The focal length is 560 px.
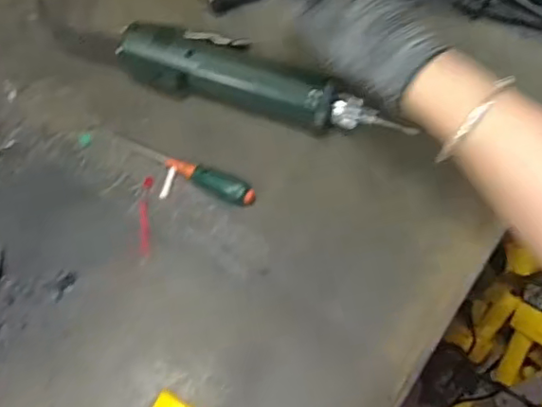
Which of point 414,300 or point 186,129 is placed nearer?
point 414,300

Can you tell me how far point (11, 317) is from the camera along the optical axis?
0.40 m

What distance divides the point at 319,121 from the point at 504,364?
0.79m

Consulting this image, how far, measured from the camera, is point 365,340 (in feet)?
1.35

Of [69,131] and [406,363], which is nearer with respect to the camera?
[406,363]

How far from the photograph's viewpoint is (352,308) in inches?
16.49

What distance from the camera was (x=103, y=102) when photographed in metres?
0.48

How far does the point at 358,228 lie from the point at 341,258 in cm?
2.7

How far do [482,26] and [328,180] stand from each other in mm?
236

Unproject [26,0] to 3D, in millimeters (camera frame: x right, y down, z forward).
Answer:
(-226, -188, 507)

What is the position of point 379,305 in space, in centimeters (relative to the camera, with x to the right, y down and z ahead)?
(8.0, 7.3, 41.9)

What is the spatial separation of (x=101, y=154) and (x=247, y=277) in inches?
6.14

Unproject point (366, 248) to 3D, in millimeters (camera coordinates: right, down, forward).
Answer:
(72, 33, 430)

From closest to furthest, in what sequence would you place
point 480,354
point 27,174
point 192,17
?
point 27,174
point 192,17
point 480,354

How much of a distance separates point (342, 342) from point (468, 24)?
0.33 meters

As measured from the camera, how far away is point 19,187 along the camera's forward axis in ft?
1.45

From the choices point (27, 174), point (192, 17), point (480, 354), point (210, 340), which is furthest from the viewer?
point (480, 354)

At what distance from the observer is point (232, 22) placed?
0.52 meters

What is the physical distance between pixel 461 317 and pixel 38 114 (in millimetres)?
859

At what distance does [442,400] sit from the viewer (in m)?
1.06

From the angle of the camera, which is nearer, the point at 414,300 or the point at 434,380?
the point at 414,300

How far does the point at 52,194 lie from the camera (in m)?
0.44

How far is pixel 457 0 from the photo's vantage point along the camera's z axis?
527 millimetres
